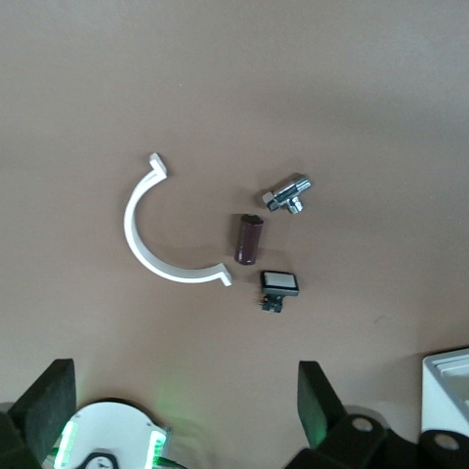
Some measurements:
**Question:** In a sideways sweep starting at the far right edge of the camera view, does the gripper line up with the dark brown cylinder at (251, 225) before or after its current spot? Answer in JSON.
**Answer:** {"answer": "before"}

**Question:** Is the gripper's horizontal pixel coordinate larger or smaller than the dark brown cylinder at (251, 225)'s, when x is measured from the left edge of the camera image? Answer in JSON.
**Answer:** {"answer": "smaller"}

